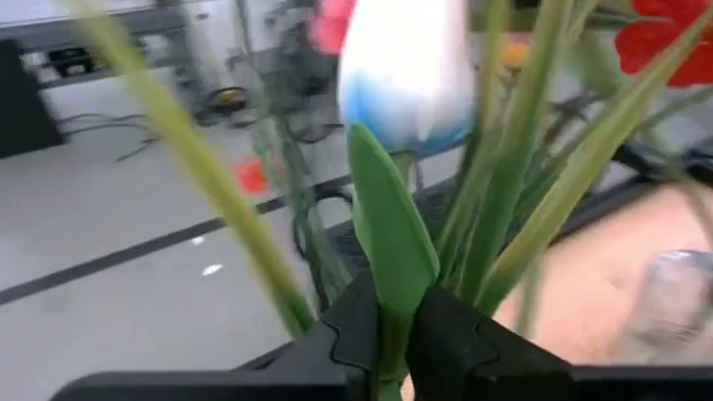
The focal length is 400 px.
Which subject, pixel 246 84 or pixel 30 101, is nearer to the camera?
pixel 30 101

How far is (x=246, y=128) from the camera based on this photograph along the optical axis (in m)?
2.08

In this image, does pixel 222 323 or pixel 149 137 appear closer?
pixel 222 323

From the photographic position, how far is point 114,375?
3.5 centimetres

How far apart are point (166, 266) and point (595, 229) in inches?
54.61

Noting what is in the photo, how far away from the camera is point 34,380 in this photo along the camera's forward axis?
3.547ft

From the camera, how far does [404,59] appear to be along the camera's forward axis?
88 millimetres

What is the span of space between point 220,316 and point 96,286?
1.577 feet

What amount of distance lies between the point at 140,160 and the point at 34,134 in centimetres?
60.2

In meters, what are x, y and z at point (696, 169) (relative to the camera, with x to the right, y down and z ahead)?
(0.368, -0.033, 0.435)

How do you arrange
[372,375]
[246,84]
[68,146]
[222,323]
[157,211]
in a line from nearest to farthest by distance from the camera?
[372,375] → [222,323] → [157,211] → [68,146] → [246,84]

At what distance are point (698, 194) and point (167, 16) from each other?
245.8 cm

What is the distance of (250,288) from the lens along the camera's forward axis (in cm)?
132.5

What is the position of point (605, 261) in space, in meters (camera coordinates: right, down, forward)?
(0.212, 0.053, 0.340)

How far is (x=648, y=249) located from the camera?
13.79 inches

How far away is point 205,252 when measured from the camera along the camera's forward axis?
1.46 m

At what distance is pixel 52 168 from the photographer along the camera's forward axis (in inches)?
72.81
